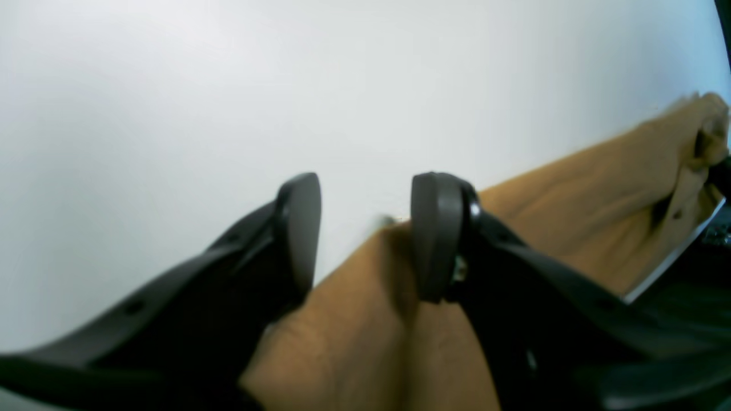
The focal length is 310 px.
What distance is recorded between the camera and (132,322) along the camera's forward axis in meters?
0.054
